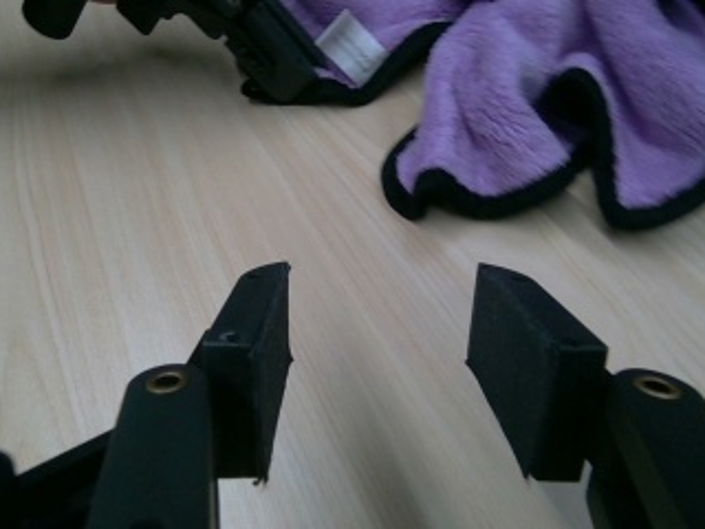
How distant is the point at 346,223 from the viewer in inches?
7.42

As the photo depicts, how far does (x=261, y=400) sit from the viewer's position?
0.244 feet

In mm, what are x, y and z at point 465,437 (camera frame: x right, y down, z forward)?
(33, 51, 141)

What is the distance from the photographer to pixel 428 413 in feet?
0.477

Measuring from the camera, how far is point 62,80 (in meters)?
0.258

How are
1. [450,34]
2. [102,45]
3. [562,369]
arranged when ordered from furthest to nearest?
[102,45] → [450,34] → [562,369]

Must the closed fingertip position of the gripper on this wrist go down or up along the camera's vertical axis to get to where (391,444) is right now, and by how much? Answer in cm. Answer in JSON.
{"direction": "down", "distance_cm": 4.4}

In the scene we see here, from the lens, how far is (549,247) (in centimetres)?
17.6

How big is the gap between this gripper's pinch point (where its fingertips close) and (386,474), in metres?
0.057

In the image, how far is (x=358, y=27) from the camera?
0.225 metres

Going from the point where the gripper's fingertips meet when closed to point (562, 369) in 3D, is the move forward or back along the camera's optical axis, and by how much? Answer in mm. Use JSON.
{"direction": "back", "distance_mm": 42}

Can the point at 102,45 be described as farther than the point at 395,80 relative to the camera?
Yes

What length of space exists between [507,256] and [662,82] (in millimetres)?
82

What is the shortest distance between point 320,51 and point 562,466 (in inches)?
8.08

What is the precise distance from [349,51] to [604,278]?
0.490ft

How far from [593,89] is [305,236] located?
0.119m

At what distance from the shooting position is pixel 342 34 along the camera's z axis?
8.84 inches

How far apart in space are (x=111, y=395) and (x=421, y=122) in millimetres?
148

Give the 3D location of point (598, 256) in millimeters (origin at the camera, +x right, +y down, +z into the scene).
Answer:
(87, -3, 173)

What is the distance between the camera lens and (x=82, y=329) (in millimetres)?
167

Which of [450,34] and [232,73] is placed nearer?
[450,34]

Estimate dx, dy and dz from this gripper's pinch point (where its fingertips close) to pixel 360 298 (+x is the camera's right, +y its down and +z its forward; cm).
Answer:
(-0.2, 0.3, 5.6)

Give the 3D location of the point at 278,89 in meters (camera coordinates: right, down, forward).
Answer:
(-0.035, -0.083, 0.225)

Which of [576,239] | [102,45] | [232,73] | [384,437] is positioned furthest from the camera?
[102,45]

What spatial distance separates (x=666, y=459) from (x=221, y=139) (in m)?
0.208

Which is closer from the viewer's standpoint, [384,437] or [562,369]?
[562,369]

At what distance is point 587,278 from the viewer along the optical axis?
168mm
